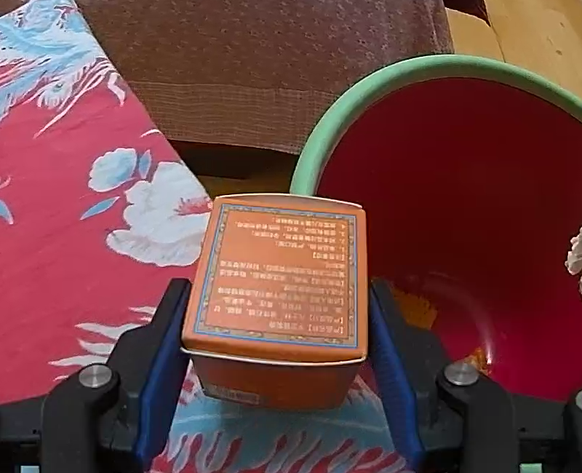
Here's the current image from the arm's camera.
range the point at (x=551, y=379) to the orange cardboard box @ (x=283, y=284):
31cm
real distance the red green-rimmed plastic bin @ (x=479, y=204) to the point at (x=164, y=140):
25cm
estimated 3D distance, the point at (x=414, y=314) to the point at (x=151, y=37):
47cm
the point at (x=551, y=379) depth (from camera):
31cm
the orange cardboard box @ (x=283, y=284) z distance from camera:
11cm
